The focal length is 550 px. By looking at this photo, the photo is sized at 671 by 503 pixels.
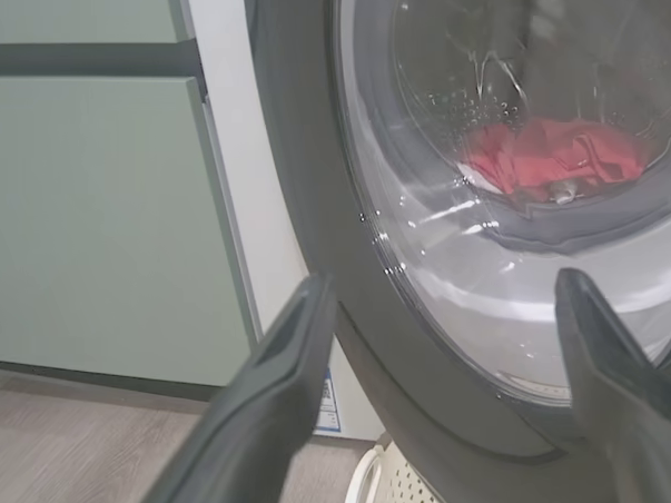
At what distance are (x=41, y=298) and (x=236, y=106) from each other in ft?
1.366

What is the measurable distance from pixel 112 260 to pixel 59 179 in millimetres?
103

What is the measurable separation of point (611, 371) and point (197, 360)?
2.333 ft

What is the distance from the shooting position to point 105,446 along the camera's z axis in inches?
32.82

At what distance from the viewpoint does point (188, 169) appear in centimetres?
59.3

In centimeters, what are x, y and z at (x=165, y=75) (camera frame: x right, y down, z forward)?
(-15.3, -16.4, 55.4)

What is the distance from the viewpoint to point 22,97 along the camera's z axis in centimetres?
62.3

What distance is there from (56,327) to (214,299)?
253mm

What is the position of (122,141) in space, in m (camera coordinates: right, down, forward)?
(-0.206, -0.109, 0.604)

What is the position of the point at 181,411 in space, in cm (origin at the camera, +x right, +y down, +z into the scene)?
(-22.0, 23.6, 87.3)

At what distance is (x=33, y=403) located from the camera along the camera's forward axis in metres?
0.939

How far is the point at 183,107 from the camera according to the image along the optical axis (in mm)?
560

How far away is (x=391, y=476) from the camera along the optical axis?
0.557m

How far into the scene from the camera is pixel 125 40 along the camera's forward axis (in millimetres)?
543

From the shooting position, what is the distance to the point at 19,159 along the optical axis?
0.668 metres

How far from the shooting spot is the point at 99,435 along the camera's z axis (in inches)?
33.66

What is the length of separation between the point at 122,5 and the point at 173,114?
0.099 meters
